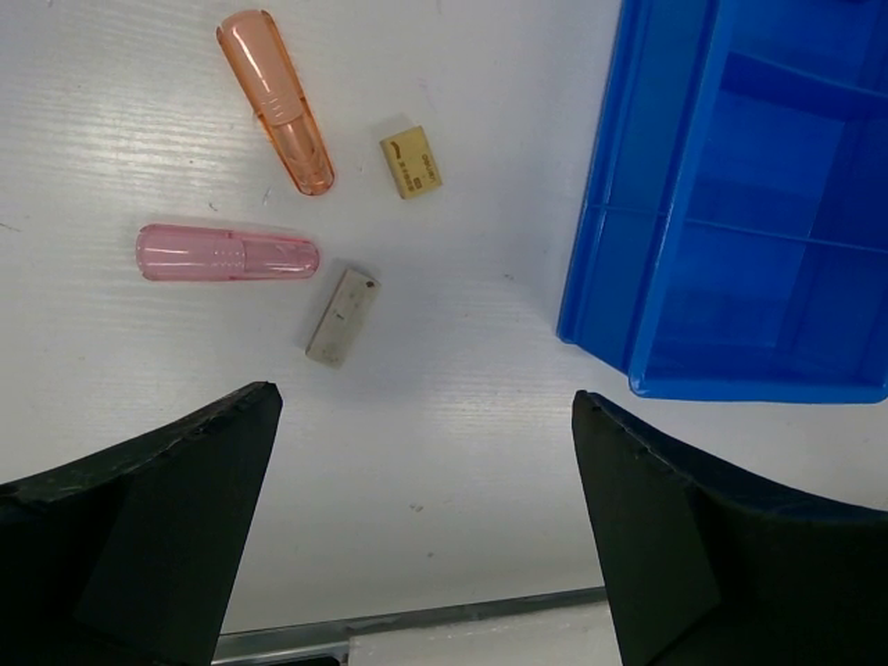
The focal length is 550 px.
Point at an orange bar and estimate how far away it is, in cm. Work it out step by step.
Pixel: (275, 100)
Edge pixels: (256, 114), (302, 93)
Size in the image = sqrt((302 - 256)^2 + (114 - 93)^2) = 51 px
Real size: about 2.4 cm
Distance from the camera = focal length * real size / size in the image = 550 * 2.4 / 51 = 25.9 cm
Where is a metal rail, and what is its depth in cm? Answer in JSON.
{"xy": [444, 615], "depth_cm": 38.8}
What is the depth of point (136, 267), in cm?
26.7
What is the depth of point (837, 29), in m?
0.341
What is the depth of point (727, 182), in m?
0.350
